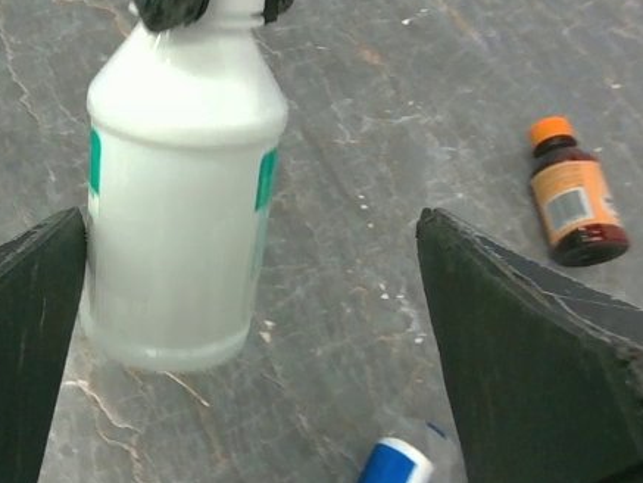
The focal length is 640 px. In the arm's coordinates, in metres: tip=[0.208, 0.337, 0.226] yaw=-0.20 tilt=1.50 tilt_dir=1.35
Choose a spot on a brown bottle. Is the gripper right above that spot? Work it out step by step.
Brown bottle: pixel (587, 239)
Where the gripper would land: (250, 220)
Gap right in the image ≈ 0.248 m
Gap up in the image ≈ 0.107 m, ignoring height (the point only appears below the landing spot because of the viewpoint)
Image right, in the arm's axes = (cos(yaw), sin(yaw)) = (cos(-0.20), sin(-0.20)) = (0.980, -0.199)
Image up, in the arm's axes = (-sin(yaw), cos(yaw)) = (0.199, 0.980)
Move = gap right × image right + gap up × image up = 0.248 × (0.980, -0.199) + 0.107 × (0.199, 0.980) = (0.264, 0.056) m
Goal = tip + move = (0.208, 0.337) + (0.264, 0.056) = (0.472, 0.393) m
Distance to move = √(0.264² + 0.056²) = 0.270 m
Lined up (within 0.02 m)? 0.270 ≥ 0.02, so no
